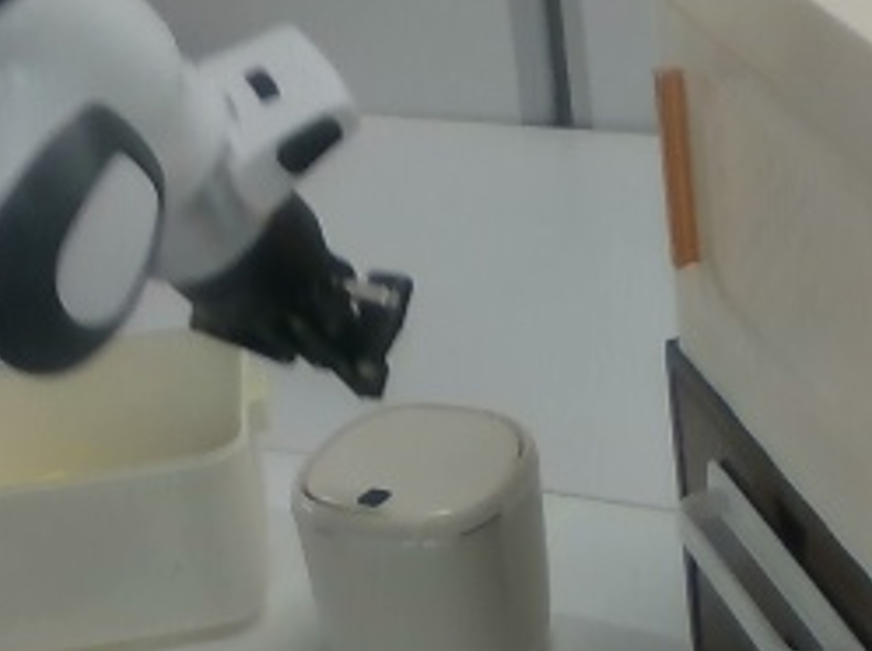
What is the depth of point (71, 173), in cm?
83.4
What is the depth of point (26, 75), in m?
0.826
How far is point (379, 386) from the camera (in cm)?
112.1
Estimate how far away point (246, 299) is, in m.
0.991
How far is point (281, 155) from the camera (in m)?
0.940
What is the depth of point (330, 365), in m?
1.104
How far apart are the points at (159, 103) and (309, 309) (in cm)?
17.6
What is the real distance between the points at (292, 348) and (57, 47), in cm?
26.7
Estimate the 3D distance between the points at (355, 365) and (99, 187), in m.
0.268
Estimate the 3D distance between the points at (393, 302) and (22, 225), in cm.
24.7
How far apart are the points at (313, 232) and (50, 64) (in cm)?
19.8
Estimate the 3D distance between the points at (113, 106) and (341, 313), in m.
0.204
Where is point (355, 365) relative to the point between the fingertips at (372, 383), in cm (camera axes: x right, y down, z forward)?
-0.7, -0.4, -4.5
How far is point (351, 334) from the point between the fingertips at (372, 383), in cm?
5.2
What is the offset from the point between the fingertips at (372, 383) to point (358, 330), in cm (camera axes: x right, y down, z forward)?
-0.4, -2.1, -5.1
